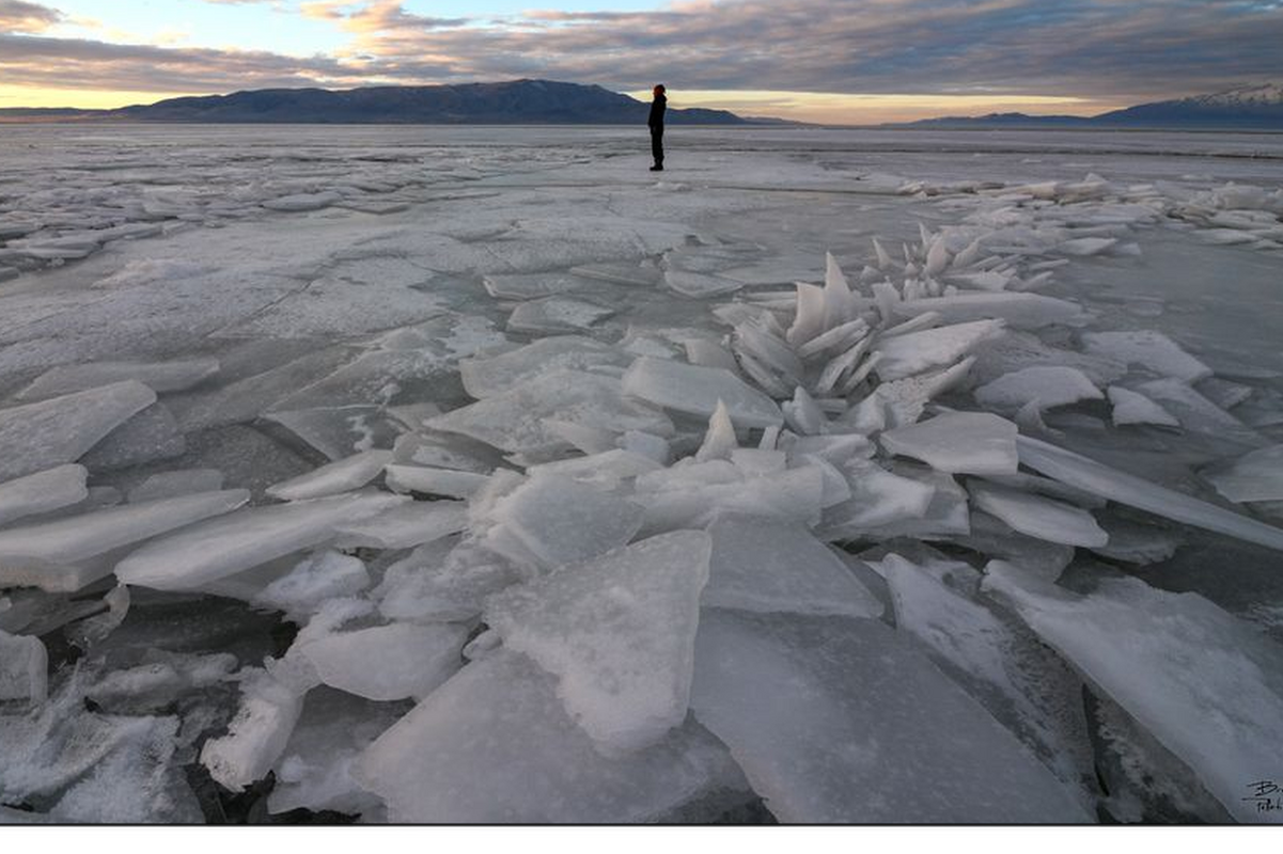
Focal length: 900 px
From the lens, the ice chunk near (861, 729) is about 130 cm away.
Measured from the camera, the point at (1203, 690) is 139 cm away.
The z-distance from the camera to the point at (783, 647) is 142 cm.
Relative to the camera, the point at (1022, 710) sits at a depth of 138 cm.
